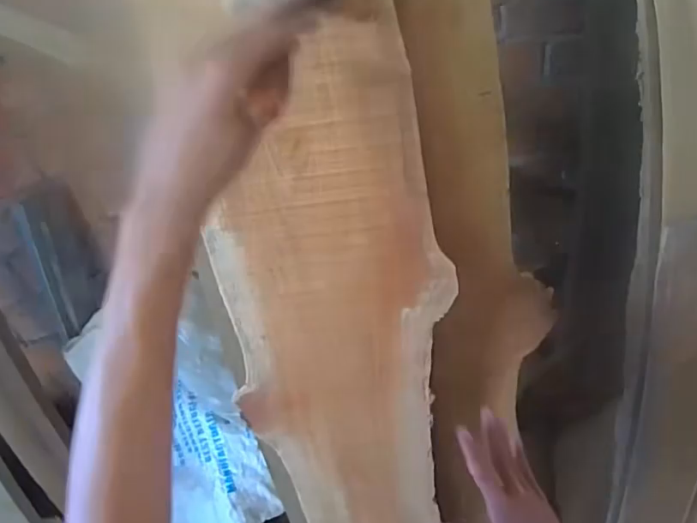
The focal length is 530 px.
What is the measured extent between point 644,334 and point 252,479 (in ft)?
2.20

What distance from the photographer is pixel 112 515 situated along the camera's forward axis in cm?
25.9

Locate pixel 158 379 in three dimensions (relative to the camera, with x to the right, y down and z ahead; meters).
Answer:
(-0.115, 0.068, 0.298)

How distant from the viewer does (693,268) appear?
519mm

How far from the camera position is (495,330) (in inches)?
22.65

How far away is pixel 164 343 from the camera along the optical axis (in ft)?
1.00

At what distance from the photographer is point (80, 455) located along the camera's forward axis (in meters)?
0.27

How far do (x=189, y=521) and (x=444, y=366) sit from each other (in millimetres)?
643

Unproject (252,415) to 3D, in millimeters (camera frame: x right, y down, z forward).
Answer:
(-108, 167, 560)

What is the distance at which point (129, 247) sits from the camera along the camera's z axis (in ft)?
0.98

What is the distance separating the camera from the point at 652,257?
1.761 feet

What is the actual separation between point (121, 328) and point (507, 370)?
0.47 metres

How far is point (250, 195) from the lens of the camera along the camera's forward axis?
461 mm

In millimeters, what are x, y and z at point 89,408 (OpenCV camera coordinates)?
(-155, 82, 278)

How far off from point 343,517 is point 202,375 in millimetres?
352

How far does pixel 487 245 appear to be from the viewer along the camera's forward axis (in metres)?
0.54
